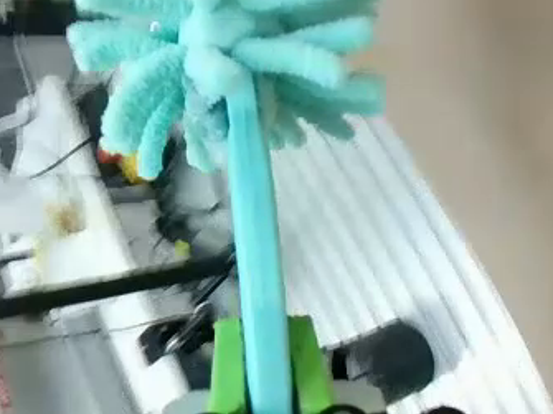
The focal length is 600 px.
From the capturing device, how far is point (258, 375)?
0.121 meters

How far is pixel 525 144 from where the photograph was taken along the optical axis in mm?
311

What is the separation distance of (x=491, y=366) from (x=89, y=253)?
2.073 feet

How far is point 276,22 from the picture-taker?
0.140 meters

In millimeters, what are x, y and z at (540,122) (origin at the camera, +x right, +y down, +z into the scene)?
(144, -44, 302)

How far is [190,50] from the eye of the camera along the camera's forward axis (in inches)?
5.28

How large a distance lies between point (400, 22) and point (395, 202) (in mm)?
208

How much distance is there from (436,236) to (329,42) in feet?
1.288

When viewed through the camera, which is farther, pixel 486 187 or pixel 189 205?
pixel 189 205

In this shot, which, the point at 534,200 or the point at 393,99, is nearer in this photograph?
the point at 534,200

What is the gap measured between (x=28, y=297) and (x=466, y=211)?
35.3 centimetres

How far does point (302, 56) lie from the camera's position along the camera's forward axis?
133mm

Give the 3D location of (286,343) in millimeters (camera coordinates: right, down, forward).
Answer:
(3, 29, 125)

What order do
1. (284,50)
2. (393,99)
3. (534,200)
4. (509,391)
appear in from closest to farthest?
(284,50) → (534,200) → (393,99) → (509,391)

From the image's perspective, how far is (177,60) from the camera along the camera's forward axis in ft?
0.454

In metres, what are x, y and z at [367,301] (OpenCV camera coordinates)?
(0.090, 0.091, 0.578)

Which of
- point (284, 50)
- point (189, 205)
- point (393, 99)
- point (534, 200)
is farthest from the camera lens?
point (189, 205)

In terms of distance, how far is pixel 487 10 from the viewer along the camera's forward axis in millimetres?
316

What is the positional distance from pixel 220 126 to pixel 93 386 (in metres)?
0.905

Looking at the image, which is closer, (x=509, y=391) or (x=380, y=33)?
(x=380, y=33)

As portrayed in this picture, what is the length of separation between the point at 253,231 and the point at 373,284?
456mm

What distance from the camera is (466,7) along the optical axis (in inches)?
12.86

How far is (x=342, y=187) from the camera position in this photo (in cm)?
59.4
